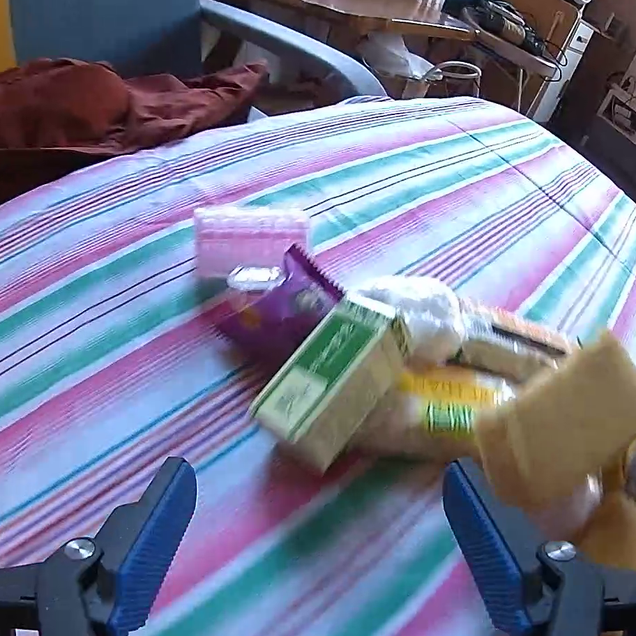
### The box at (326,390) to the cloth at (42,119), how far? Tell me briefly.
36.8 cm

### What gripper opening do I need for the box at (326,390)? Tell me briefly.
About 4.1 cm, judging by the image.

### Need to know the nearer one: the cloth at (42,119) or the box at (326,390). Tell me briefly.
The nearer one is the box.

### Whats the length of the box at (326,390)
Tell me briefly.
My estimate is 7.1 cm.

